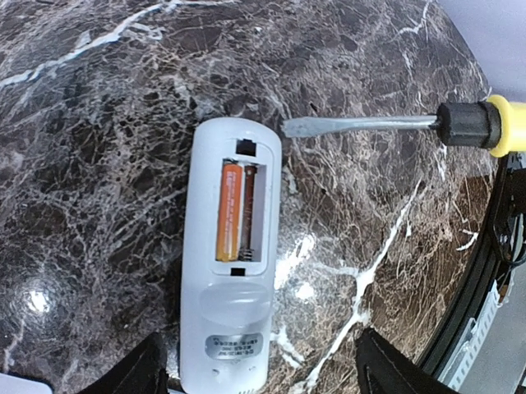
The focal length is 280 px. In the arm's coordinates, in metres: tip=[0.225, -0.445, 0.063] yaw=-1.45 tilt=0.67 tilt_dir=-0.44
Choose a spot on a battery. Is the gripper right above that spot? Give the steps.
Battery: at (227, 250)
Going straight down, the gripper lands at: (238, 327)
Offset right in the image ~ -0.004 m
Offset up in the image ~ 0.035 m
Image right, in the arm's axes = (cos(yaw), sin(yaw)) = (cos(-1.45), sin(-1.45)) = (0.121, -0.993)
Image up, in the arm's axes = (-sin(yaw), cos(yaw)) = (0.993, 0.121)
Move = offset right * image right + offset up * image up = -0.004 * (0.121, -0.993) + 0.035 * (0.993, 0.121) = (0.034, 0.008) m
New position = tip + move = (0.225, -0.445) + (0.034, 0.008) = (0.259, -0.437) m
Distance to move = sqrt(0.034**2 + 0.008**2) = 0.035 m
Lined up (within 0.02 m)? 0.035 >= 0.02, so no
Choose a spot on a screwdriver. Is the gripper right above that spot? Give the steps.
Screwdriver: at (491, 125)
Going straight down, the gripper lands at: (238, 327)
Offset right in the image ~ 0.044 m
Offset up in the image ~ 0.068 m
Image right, in the arm's axes = (cos(yaw), sin(yaw)) = (cos(-1.45), sin(-1.45)) = (0.121, -0.993)
Image up, in the arm's axes = (-sin(yaw), cos(yaw)) = (0.993, 0.121)
Move = offset right * image right + offset up * image up = 0.044 * (0.121, -0.993) + 0.068 * (0.993, 0.121) = (0.073, -0.035) m
New position = tip + move = (0.225, -0.445) + (0.073, -0.035) = (0.298, -0.480) m
Distance to move = sqrt(0.073**2 + (-0.035)**2) = 0.081 m
Lined up (within 0.02 m)? 0.081 >= 0.02, so no
